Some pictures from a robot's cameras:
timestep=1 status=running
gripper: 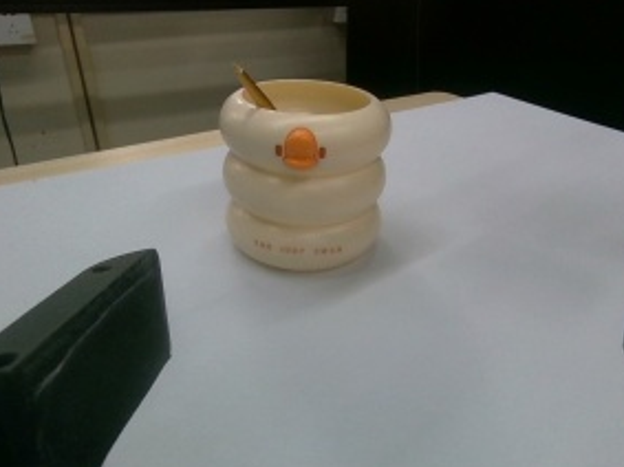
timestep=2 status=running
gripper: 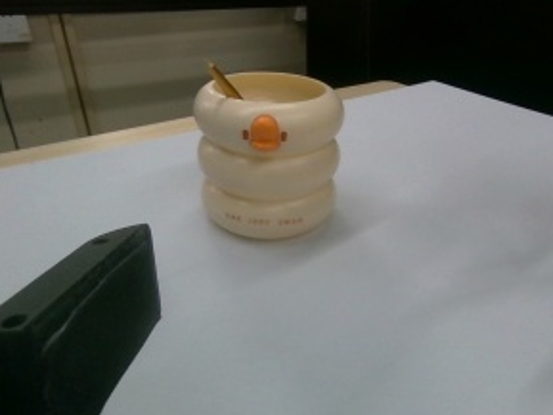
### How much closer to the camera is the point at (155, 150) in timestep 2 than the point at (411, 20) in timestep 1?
101.6 cm.

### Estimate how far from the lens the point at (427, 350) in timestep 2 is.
21.6 cm.

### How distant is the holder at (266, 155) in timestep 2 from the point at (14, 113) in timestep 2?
131.3 cm.

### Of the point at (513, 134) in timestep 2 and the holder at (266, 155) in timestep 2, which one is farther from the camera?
The point at (513, 134) in timestep 2.

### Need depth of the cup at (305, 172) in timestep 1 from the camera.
25.8 cm.

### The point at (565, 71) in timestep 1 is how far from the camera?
110.3 cm.

